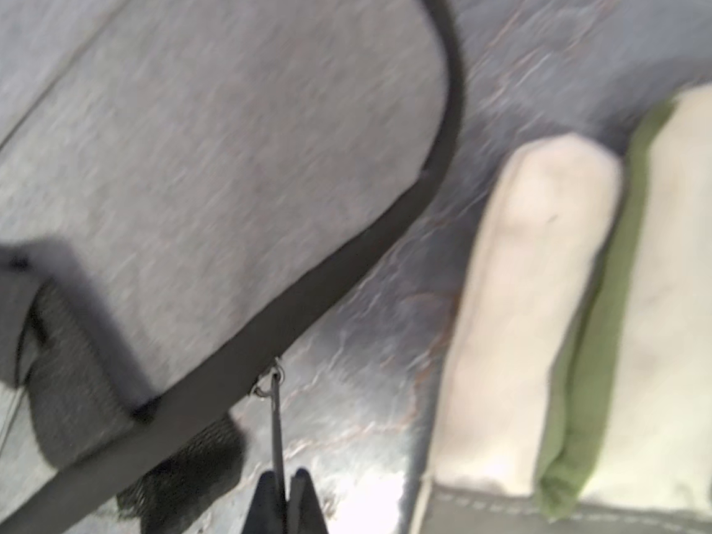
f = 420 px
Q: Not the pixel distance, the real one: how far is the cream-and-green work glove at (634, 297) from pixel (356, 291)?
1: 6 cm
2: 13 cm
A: 1
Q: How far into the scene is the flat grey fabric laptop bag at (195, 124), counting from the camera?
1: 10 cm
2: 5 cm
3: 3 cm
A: 1
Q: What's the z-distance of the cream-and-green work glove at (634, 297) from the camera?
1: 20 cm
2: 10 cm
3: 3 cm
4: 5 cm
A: 2
